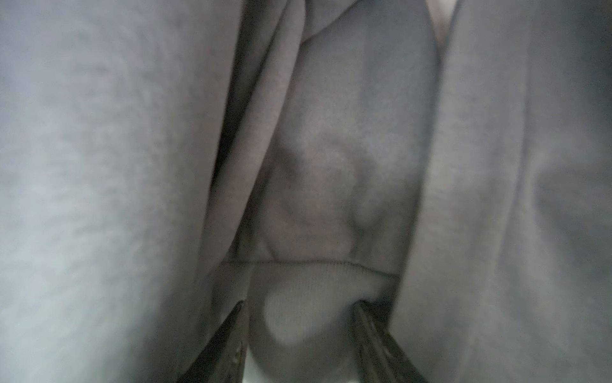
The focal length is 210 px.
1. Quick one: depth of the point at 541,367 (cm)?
About 7.6 centimeters
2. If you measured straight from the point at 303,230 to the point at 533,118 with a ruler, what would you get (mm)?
About 88 millimeters
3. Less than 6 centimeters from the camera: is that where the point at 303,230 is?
Nope
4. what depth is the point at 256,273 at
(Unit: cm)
About 10.1 centimeters
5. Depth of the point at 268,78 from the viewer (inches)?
About 3.3 inches
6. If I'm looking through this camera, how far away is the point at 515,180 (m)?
About 0.070 meters
